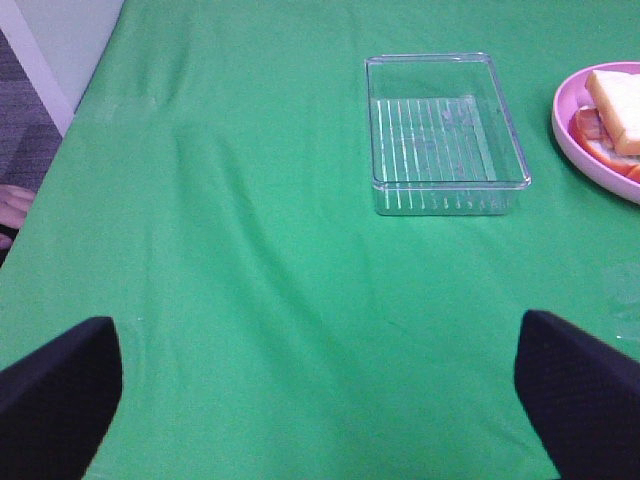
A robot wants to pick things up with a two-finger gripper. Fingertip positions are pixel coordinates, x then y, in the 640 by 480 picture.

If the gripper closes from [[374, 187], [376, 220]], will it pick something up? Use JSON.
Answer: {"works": false, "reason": "finger_hits_object"}

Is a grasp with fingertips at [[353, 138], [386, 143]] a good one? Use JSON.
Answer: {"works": true}

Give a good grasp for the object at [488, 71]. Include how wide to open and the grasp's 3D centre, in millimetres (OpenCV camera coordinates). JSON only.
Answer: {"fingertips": [[474, 138], [527, 144]], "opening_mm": 51, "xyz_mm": [180, -75, 490]}

